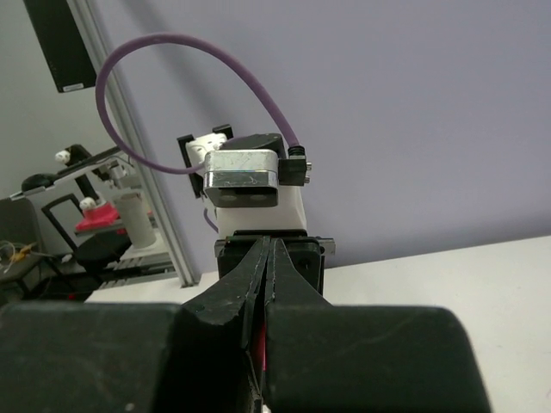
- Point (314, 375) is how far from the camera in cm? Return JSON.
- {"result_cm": 3.0}
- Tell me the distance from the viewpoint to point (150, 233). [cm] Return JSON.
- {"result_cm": 119.9}
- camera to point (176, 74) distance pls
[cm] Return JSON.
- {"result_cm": 70.6}
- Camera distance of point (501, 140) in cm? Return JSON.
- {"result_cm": 73.9}
